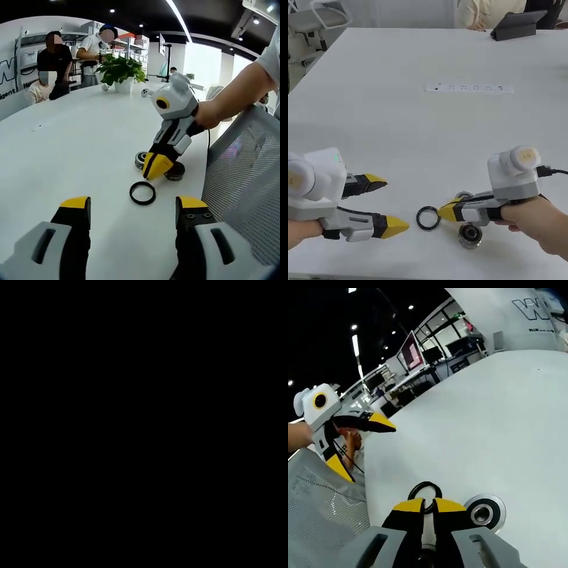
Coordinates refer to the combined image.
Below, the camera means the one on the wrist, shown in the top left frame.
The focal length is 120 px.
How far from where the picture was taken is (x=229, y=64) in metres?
3.32

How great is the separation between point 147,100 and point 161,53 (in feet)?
5.12

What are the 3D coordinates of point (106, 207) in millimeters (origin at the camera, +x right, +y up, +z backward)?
(-54, -110, -174)

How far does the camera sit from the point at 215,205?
0.590ft

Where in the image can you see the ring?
(142, 203)

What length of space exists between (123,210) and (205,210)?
0.449 ft

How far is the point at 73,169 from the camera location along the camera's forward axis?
0.784 ft

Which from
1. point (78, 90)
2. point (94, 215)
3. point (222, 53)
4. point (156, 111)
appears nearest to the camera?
point (94, 215)

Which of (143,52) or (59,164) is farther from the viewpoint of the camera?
(143,52)

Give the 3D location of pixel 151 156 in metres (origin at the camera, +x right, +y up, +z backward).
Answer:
(0.021, -0.030, -0.227)

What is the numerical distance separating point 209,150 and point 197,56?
542.8cm

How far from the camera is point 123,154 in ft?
0.96

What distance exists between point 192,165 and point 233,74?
219.63 inches

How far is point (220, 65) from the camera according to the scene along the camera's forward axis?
11.656 feet

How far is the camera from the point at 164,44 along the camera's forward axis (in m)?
1.67

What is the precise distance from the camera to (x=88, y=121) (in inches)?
17.60

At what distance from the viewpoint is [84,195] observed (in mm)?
188

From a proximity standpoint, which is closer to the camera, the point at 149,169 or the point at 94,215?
the point at 94,215
